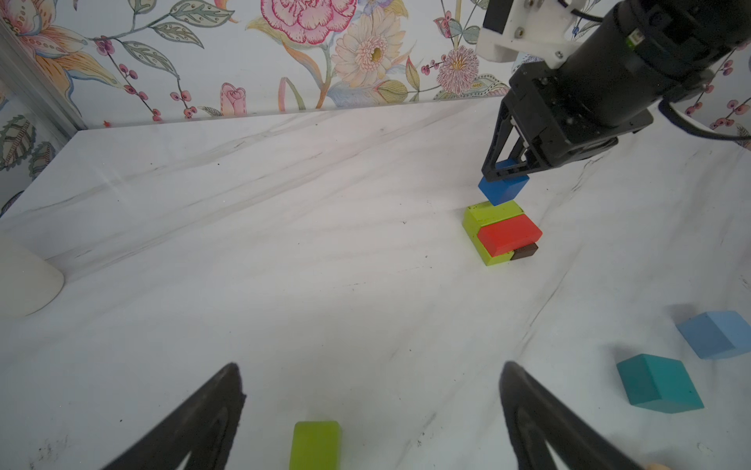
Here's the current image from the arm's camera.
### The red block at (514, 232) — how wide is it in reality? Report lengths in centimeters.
3.2

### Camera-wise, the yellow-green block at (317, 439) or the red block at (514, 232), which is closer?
yellow-green block

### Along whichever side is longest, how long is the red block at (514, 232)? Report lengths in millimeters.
63

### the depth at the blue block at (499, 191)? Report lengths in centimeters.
27.3

